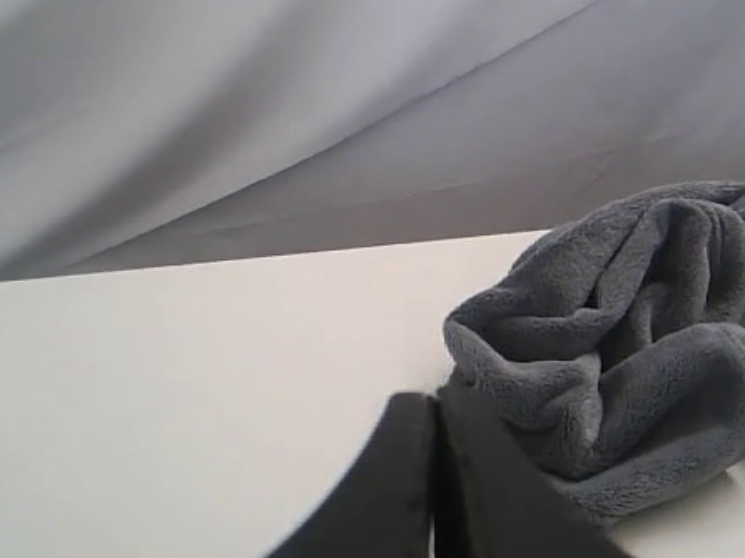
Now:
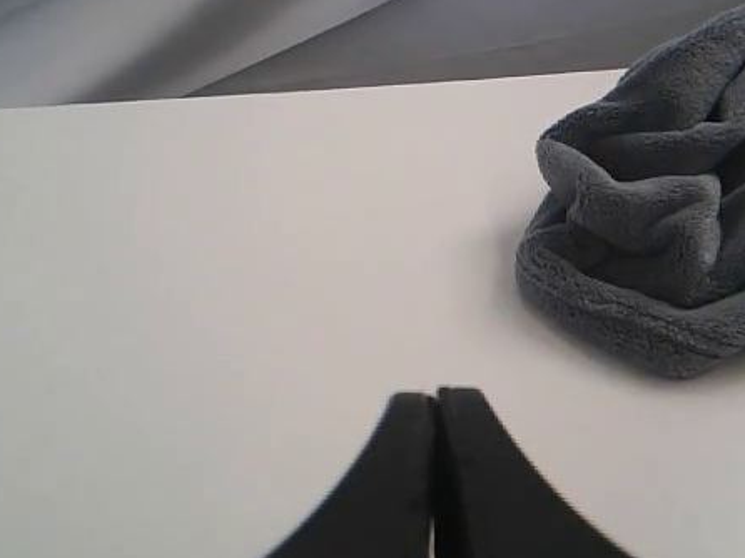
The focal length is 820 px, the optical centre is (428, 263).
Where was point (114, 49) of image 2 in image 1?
[49, 204]
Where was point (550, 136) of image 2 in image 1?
[454, 318]
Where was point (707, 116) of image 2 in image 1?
[585, 301]
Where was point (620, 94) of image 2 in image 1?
[512, 282]
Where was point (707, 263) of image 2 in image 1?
[589, 439]
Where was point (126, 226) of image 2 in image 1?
[62, 412]
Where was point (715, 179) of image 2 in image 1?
[595, 358]
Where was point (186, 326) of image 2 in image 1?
[121, 517]
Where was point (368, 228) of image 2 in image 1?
[293, 404]
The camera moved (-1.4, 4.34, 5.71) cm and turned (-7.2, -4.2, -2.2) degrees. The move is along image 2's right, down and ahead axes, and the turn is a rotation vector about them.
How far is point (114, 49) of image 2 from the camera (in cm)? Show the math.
Match in image 1: (49, 204)
Lens distortion: small
Without the rotation = (49, 204) rotated by (7.2, 4.2, 2.2) degrees = (118, 89)
Disparity in y = 89 − 49 = 40 px
Pixels from centre = 89 − 263 = -174 px
Depth = (focal length × move down − pixels from centre × move ahead) ÷ disparity = (820 × 4.34 − (-174) × 5.71) ÷ 40 = (3558.8 − (-993.54)) ÷ 40 = 4552.34 ÷ 40 = 113.8 cm
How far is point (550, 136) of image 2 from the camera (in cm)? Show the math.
Match in image 1: (454, 318)
Lens distortion: small
Without the rotation = (454, 318) rotated by (7.2, 4.2, 2.2) degrees = (514, 217)
Disparity in y = 217 − 136 = 81 px
Pixels from centre = 217 − 263 = -46 px
Depth = (focal length × move down − pixels from centre × move ahead) ÷ disparity = (820 × 4.34 − (-46) × 5.71) ÷ 81 = (3558.8 − (-262.66)) ÷ 81 = 3821.46 ÷ 81 = 47.2 cm
